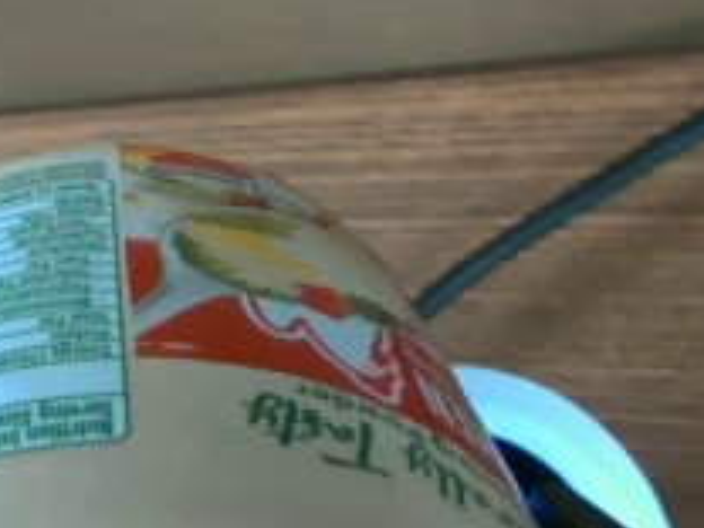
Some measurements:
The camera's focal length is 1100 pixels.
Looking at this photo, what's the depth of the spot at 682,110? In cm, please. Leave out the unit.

24.3

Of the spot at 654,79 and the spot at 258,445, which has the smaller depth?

spot at 258,445

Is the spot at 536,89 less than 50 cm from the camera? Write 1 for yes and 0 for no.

1

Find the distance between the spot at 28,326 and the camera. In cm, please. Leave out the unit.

7.6

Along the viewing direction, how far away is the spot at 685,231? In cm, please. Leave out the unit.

23.6

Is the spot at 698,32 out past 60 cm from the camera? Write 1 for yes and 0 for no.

0

